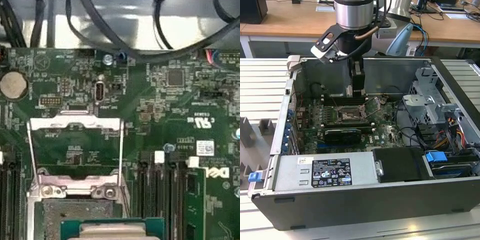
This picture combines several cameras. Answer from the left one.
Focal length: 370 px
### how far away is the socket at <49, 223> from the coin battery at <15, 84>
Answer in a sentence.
A string stretched from the coin battery at <15, 84> to the socket at <49, 223> would measure 4.2 inches.

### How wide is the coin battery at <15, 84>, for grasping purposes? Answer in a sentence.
The real-world width of the coin battery at <15, 84> is close to 0.8 inches.

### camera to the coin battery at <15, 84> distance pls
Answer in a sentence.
Relative to the camera, the coin battery at <15, 84> sits at a depth of 10.7 inches.

